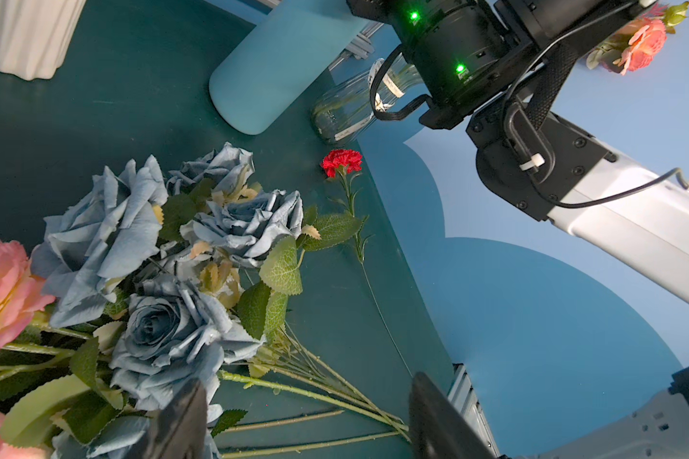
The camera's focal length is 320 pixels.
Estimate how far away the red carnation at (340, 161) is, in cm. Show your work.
True size ≈ 6.9 cm
Endpoints: (321, 167), (362, 156)
Size in the image = sqrt((362 - 321)^2 + (167 - 156)^2) = 42 px
Distance from the camera = focal length * true size / size in the image = 320 * 6.9 / 42 = 52.6 cm
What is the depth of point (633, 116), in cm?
48.2
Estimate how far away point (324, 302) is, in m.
0.437
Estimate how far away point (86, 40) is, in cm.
31.8
